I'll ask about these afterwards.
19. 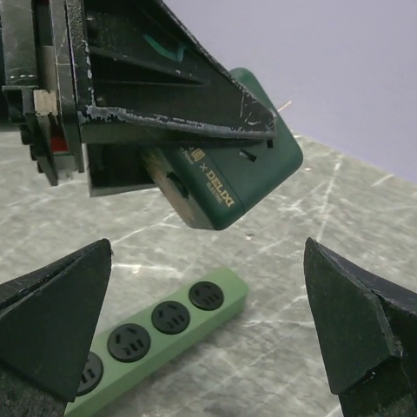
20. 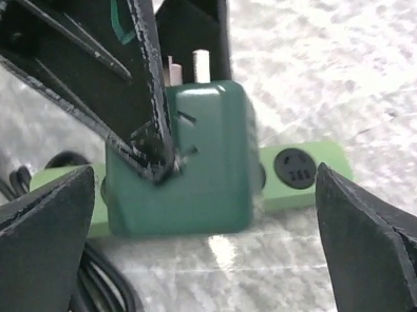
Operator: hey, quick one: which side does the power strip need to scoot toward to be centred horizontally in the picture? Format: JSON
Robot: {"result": "left"}
